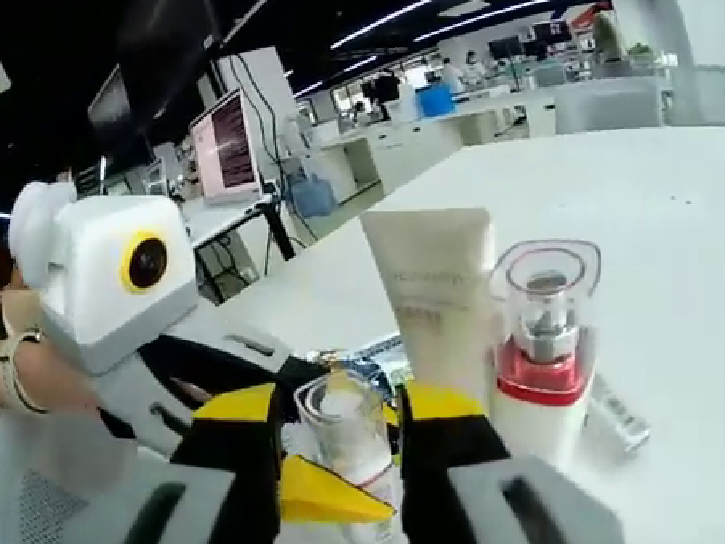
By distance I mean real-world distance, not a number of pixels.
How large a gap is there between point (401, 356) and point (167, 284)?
0.244m

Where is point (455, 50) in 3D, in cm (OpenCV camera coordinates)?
(166.1, -369.4, 471.7)

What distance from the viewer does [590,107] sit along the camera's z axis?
882 mm

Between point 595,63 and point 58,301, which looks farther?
point 595,63

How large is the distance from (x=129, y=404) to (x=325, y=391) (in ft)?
0.264

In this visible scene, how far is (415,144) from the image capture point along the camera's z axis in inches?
109.19

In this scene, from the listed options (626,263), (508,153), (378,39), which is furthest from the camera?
(378,39)

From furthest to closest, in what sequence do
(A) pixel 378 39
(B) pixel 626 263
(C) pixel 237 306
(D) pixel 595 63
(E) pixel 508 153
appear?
1. (A) pixel 378 39
2. (D) pixel 595 63
3. (E) pixel 508 153
4. (C) pixel 237 306
5. (B) pixel 626 263

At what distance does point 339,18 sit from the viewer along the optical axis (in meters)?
3.930

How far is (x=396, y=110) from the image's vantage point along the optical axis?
284.3 cm

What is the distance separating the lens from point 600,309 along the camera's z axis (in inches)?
10.72

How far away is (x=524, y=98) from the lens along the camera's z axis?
2.155 metres

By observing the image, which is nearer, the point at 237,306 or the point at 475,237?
the point at 475,237

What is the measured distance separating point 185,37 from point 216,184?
402 mm

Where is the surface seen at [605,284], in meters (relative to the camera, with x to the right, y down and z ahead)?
(0.261, 0.020, 0.296)

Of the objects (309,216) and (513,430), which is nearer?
(513,430)

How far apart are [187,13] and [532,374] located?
2.180 ft

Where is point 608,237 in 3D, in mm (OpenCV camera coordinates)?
(326, -36, 360)

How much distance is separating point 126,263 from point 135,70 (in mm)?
905

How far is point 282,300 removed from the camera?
1.751 ft

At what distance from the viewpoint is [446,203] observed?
0.679 m

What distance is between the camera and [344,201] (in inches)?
151.18

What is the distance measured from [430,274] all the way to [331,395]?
5.9 cm
